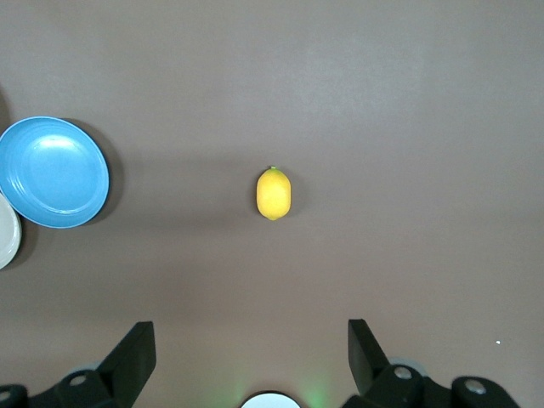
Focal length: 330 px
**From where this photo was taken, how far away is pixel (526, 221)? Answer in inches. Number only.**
24.4

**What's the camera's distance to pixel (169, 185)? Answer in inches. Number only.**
23.9

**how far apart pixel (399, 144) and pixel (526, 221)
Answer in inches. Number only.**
11.5

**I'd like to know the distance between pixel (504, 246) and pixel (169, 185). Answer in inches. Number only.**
25.6

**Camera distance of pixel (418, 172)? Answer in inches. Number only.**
23.5

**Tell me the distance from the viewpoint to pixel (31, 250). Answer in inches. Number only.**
25.2

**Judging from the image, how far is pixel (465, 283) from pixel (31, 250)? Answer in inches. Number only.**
34.0

